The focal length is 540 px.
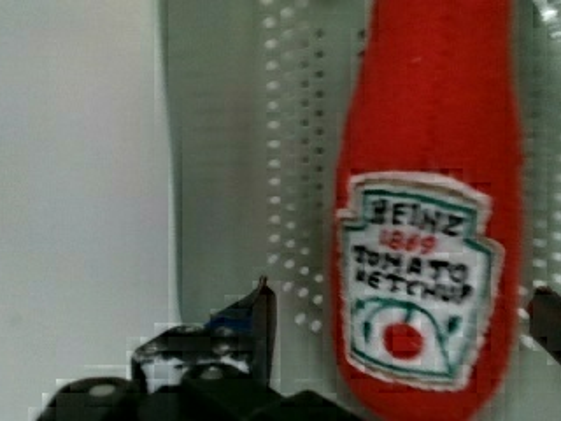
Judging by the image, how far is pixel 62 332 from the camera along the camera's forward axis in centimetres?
20.8

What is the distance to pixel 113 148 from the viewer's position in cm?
21.6

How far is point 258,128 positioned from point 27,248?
0.100 meters

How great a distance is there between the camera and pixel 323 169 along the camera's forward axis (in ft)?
0.661

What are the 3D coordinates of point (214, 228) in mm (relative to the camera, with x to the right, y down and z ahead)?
(-25, 7, 211)

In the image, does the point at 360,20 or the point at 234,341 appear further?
the point at 360,20

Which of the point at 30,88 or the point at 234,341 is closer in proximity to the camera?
the point at 234,341

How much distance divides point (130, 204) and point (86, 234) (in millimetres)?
20

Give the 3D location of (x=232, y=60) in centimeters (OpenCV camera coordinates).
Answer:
(-1.8, -5.6, 20.3)

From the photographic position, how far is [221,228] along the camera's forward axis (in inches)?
8.29

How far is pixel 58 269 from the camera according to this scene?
0.211 meters

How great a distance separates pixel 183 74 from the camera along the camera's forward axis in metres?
0.211

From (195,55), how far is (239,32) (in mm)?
20

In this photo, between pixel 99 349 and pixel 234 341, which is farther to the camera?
pixel 99 349

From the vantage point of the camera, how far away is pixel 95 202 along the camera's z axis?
21.4 cm

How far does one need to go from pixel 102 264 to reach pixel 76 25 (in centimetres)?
9.5

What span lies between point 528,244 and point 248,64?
12.2cm

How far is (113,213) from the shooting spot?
8.42 inches

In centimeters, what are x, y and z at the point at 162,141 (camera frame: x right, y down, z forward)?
(-4.7, -2.7, 21.6)

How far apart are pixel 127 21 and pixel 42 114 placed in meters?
0.049

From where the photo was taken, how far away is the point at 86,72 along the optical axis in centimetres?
21.7
